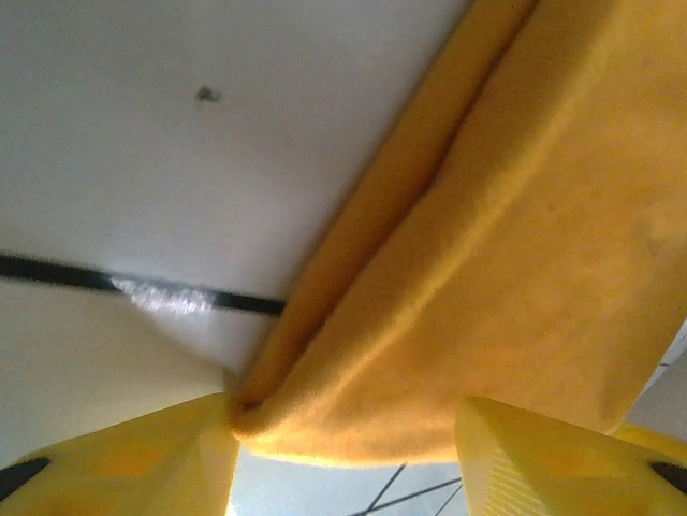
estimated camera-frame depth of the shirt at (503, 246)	10.0 centimeters
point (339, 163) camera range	7.2 centimeters
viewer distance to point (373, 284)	8.0 centimeters
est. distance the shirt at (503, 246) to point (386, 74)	5.2 centimeters
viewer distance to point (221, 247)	7.0 centimeters
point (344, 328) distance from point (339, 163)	3.1 centimeters
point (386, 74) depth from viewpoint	6.7 centimeters
